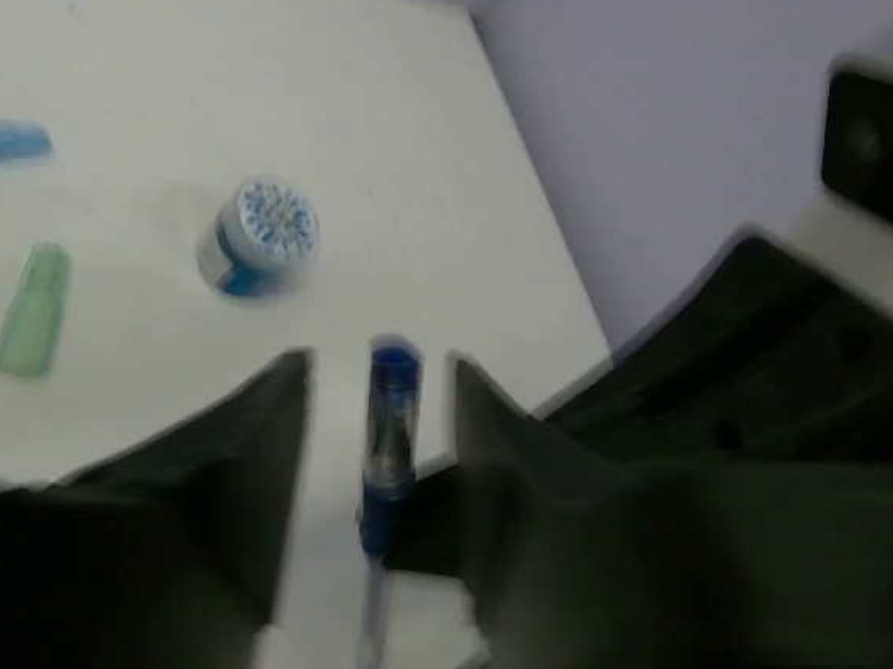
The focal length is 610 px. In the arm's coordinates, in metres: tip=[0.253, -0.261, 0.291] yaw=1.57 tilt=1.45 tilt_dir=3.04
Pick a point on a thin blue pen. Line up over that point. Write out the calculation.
Thin blue pen: at (389, 420)
Where the gripper would land: (84, 530)
Gap right in the image ≈ -0.015 m (measured parallel to the ground, though from here the point appears right of the landing spot)
Gap up in the image ≈ -0.024 m (measured parallel to the ground, though from here the point appears above the landing spot)
Image right, in the arm's axes = (cos(yaw), sin(yaw)) = (cos(1.57), sin(1.57)) = (0.001, 1.000)
Image up, in the arm's axes = (-sin(yaw), cos(yaw)) = (-1.000, 0.001)
Move = gap right × image right + gap up × image up = -0.015 × (0.001, 1.000) + (-0.024) × (-1.000, 0.001) = (0.024, -0.015) m
New position = tip + move = (0.253, -0.261) + (0.024, -0.015) = (0.277, -0.276) m
Distance to move = √(0.024² + (-0.015)²) = 0.028 m
Already lined up (within 0.02 m)? 0.028 ≥ 0.02, so no
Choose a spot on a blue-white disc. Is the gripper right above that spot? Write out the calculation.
Blue-white disc: at (259, 234)
Where the gripper would land: (84, 530)
Gap right in the image ≈ 0.045 m
Gap up in the image ≈ 0.181 m
Image right, in the arm's axes = (cos(yaw), sin(yaw)) = (cos(1.57), sin(1.57)) = (0.001, 1.000)
Image up, in the arm's axes = (-sin(yaw), cos(yaw)) = (-1.000, 0.001)
Move = gap right × image right + gap up × image up = 0.045 × (0.001, 1.000) + 0.181 × (-1.000, 0.001) = (-0.181, 0.045) m
New position = tip + move = (0.253, -0.261) + (-0.181, 0.045) = (0.072, -0.216) m
Distance to move = √((-0.181)² + 0.045²) = 0.187 m
Lined up (within 0.02 m)? 0.187 ≥ 0.02, so no
